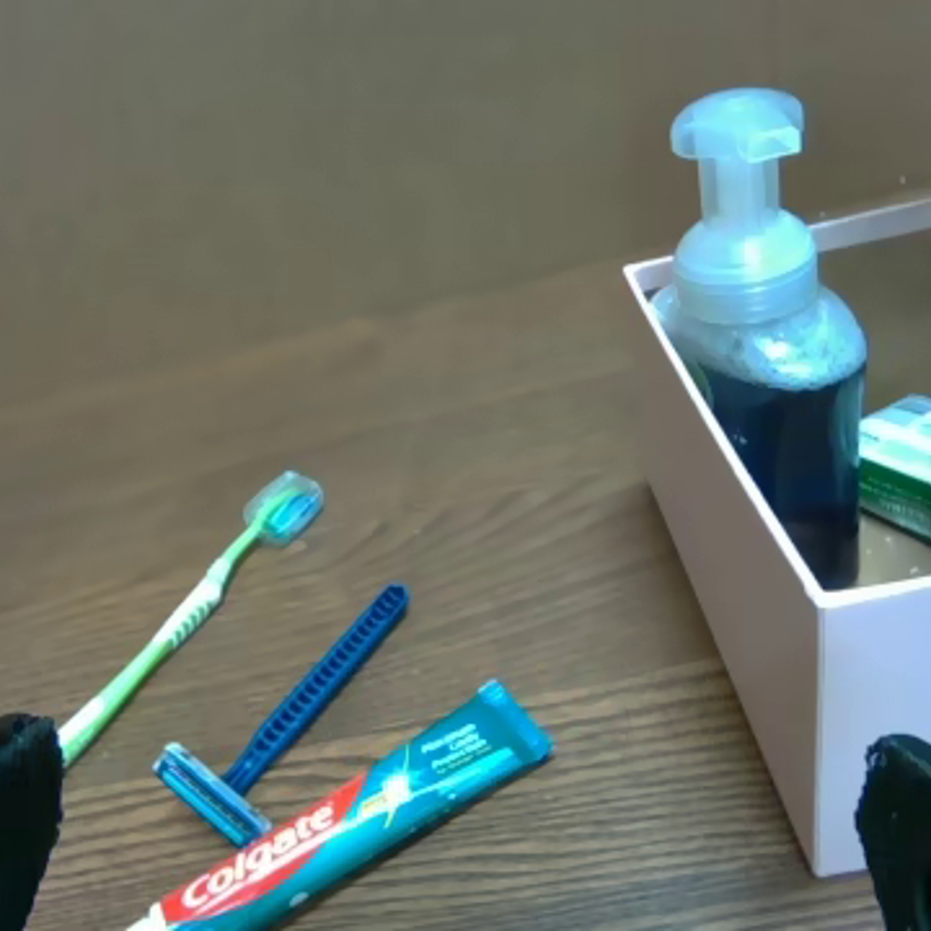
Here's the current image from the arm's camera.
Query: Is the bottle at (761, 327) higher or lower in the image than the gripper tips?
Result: Higher.
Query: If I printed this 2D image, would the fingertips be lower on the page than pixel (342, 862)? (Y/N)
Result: N.
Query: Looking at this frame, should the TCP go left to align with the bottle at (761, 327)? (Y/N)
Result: N.
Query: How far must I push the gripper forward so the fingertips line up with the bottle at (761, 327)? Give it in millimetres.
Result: 169 millimetres.
